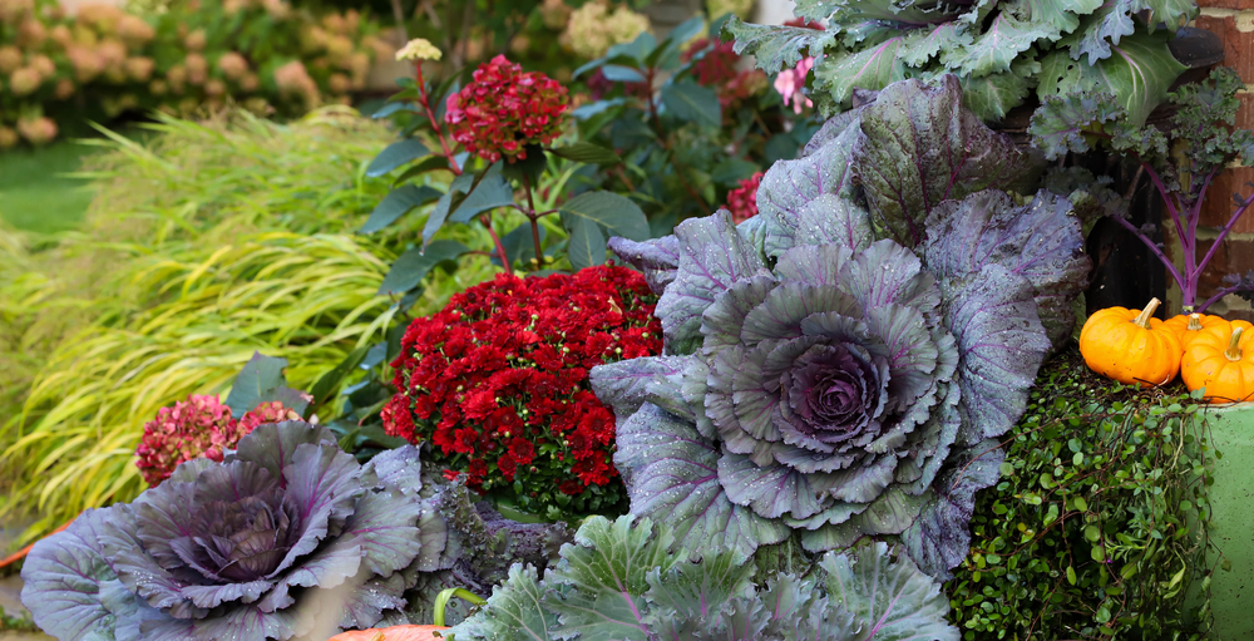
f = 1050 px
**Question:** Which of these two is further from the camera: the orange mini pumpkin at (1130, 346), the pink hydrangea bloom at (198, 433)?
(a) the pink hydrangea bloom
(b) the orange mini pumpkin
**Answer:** a

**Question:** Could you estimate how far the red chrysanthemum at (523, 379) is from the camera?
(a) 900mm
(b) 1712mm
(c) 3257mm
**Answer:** a

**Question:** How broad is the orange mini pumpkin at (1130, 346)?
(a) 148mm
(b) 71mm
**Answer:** b

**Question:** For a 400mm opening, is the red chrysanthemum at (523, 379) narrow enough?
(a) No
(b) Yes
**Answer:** b

